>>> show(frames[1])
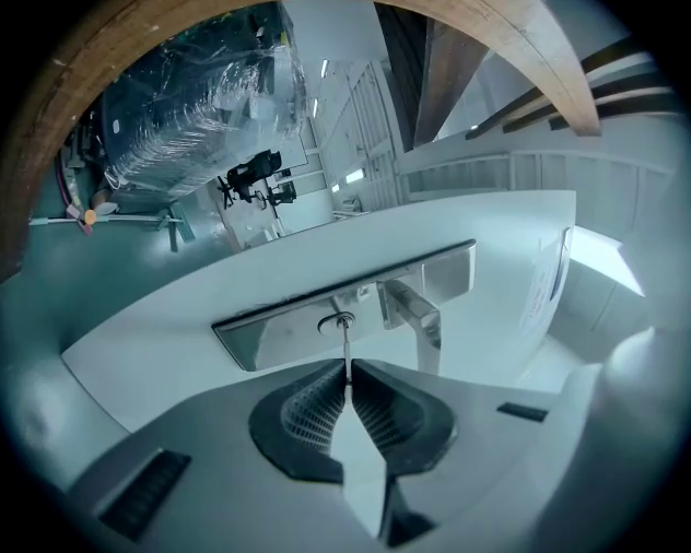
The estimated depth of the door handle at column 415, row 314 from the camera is 13.9 cm.
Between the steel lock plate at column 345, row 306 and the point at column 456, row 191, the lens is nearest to the steel lock plate at column 345, row 306.
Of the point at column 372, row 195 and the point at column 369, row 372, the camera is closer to the point at column 369, row 372.
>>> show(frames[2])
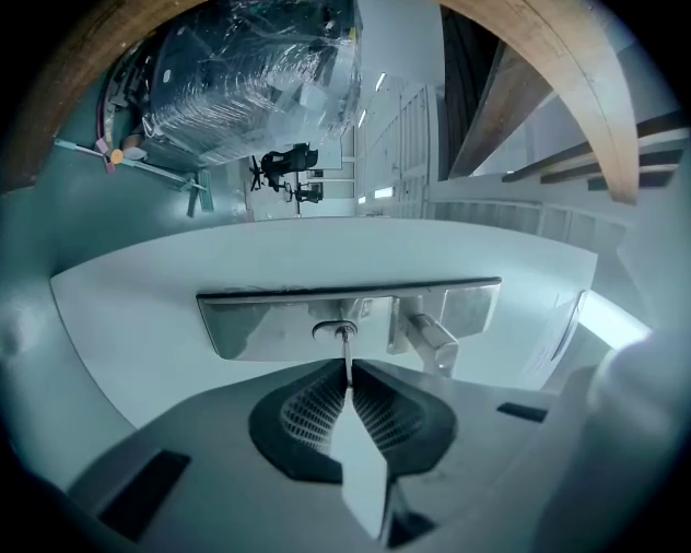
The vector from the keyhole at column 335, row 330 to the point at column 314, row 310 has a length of 2.5 cm.
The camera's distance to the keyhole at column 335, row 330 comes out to 13.8 cm.
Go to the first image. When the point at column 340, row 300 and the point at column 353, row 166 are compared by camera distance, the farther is the point at column 353, row 166.
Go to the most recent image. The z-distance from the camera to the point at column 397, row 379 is 7.2 cm.
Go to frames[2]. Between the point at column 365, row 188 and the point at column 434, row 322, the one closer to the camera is the point at column 434, row 322.
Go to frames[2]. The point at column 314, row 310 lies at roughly 13.2 cm from the camera.
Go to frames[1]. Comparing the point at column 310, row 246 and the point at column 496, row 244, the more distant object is the point at column 496, row 244.
